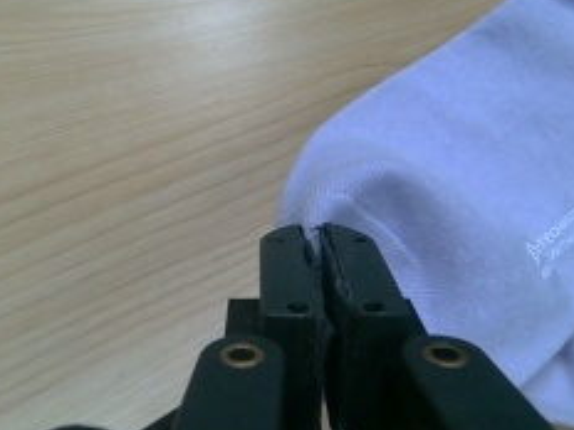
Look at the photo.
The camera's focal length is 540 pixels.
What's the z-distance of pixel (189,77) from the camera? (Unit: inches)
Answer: 10.0
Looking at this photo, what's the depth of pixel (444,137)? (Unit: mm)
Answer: 131
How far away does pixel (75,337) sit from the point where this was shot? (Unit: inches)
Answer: 6.8
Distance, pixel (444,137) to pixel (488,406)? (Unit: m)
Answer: 0.081
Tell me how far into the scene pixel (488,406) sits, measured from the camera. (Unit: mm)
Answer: 62
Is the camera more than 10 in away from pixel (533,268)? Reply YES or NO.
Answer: NO
